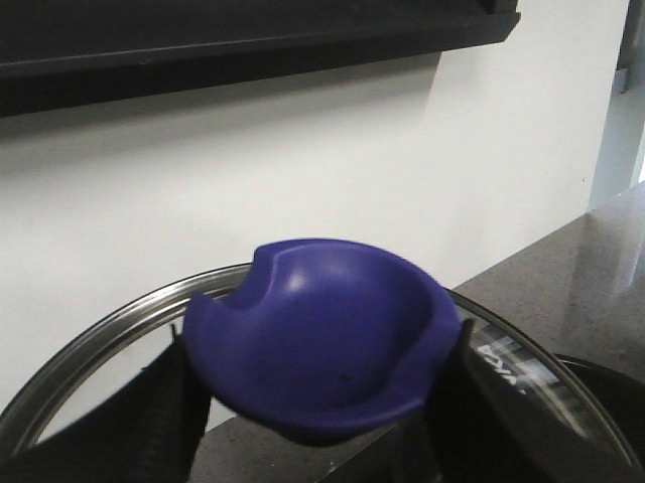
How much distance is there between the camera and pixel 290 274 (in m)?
0.13

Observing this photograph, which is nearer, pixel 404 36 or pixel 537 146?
pixel 404 36

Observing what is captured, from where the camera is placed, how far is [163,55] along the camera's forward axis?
0.25m

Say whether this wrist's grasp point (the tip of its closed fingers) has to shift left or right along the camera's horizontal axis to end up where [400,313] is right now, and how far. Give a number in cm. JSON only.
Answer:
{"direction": "right", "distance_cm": 2.0}

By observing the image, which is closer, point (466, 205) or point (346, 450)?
point (346, 450)

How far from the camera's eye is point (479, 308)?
0.637ft

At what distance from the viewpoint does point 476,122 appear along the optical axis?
1.767 feet

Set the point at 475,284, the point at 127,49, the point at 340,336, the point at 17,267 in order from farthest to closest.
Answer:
the point at 475,284, the point at 17,267, the point at 127,49, the point at 340,336

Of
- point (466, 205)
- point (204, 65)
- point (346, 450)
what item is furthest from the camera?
point (466, 205)

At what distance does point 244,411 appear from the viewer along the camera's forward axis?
0.09 metres

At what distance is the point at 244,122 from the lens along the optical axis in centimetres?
36.4

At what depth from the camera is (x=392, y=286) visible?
130mm

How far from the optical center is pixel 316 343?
11.9 centimetres

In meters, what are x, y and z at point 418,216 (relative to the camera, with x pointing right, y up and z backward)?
(0.103, 0.005, -0.532)

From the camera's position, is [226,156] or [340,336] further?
[226,156]

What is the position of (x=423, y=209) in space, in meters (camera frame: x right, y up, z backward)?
(0.108, 0.013, -0.535)

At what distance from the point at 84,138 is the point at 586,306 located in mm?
549

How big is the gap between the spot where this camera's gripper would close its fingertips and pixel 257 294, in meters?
0.02

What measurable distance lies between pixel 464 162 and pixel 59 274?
16.18 inches

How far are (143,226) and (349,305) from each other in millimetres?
247

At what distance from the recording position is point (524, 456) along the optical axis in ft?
0.28

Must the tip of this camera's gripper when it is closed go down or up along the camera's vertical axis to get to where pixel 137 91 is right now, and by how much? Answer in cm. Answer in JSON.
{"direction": "up", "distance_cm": 9.9}

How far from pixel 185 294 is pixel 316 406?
0.10 meters

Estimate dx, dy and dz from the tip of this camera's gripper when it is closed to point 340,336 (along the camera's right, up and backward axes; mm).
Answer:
(5, 5, -4)

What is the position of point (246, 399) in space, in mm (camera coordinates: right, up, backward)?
(-14, -34, -94)

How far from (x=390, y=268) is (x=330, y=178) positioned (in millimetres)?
307

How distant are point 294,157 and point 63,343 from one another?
0.21m
